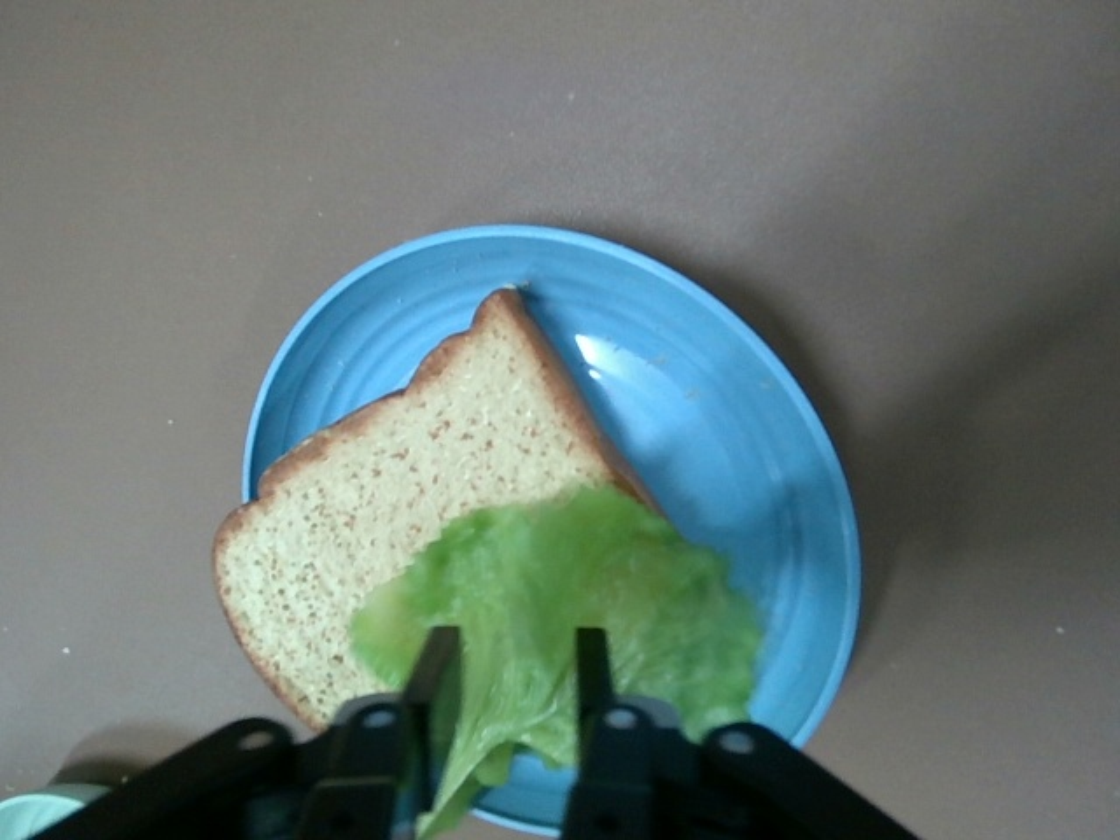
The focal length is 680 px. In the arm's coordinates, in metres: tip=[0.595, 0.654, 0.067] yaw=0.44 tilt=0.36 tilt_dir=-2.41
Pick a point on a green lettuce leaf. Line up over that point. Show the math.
Green lettuce leaf: at (522, 576)
Going straight down, the gripper lands at: (522, 665)
Gap right in the picture ≈ -0.006 m
Gap up in the picture ≈ 0.016 m
Picture right, in the arm's axes = (cos(yaw), sin(yaw)) = (cos(0.44), sin(0.44)) = (0.905, 0.426)
Picture up, in the arm's axes = (-sin(yaw), cos(yaw)) = (-0.426, 0.905)
Move = gap right × picture right + gap up × picture up = -0.006 × (0.905, 0.426) + 0.016 × (-0.426, 0.905) = (-0.012, 0.012) m
New position = tip + move = (0.595, 0.654) + (-0.012, 0.012) = (0.583, 0.666) m
Distance to move = √((-0.012)² + 0.012²) = 0.017 m
Lined up before moving (within 0.02 m)? 0.017 < 0.02, so yes
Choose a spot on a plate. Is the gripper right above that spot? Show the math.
Plate: at (693, 398)
Going straight down, the gripper lands at: (522, 665)
Gap right in the picture ≈ 0.030 m
Gap up in the picture ≈ 0.058 m
Picture right, in the arm's axes = (cos(yaw), sin(yaw)) = (cos(0.44), sin(0.44)) = (0.905, 0.426)
Picture up, in the arm's axes = (-sin(yaw), cos(yaw)) = (-0.426, 0.905)
Move = gap right × picture right + gap up × picture up = 0.030 × (0.905, 0.426) + 0.058 × (-0.426, 0.905) = (0.002, 0.065) m
New position = tip + move = (0.595, 0.654) + (0.002, 0.065) = (0.597, 0.719) m
Distance to move = √(0.002² + 0.065²) = 0.065 m
Lined up (within 0.02 m)? 0.065 ≥ 0.02, so no
